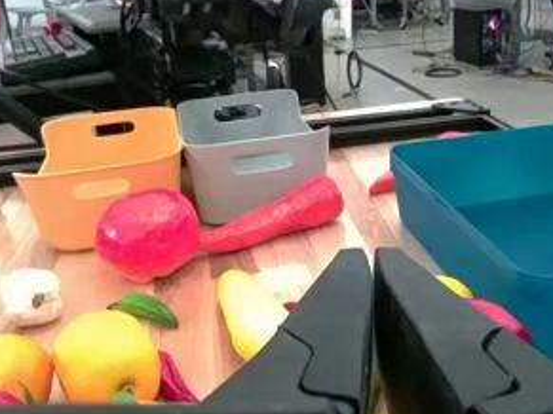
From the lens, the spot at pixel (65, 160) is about 710 mm away.
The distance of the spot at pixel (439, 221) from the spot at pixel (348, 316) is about 385 mm.
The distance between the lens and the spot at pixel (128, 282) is 501 mm.
